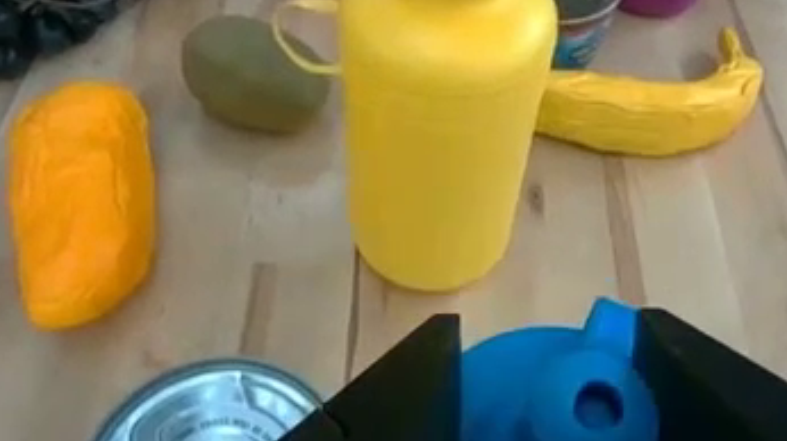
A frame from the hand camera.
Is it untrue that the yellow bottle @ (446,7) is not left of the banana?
yes
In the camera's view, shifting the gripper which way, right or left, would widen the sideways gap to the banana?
left
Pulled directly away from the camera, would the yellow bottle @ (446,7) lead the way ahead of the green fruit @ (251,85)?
no
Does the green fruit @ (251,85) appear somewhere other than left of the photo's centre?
no
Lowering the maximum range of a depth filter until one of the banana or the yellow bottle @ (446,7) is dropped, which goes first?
the banana
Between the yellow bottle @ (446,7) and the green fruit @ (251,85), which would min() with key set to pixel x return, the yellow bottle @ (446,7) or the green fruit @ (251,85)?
the green fruit
